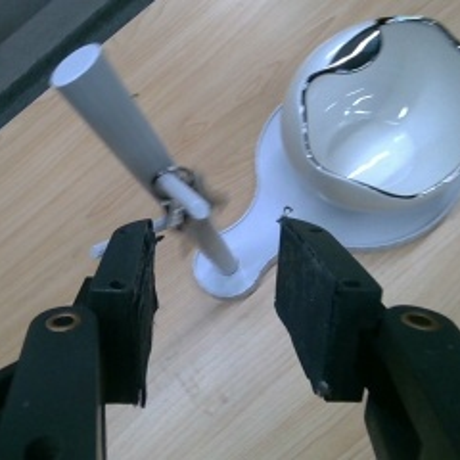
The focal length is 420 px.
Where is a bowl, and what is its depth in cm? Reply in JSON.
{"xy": [388, 106], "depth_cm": 34.6}
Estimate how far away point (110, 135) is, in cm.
15.9
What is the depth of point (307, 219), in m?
0.348
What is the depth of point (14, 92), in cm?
137.0
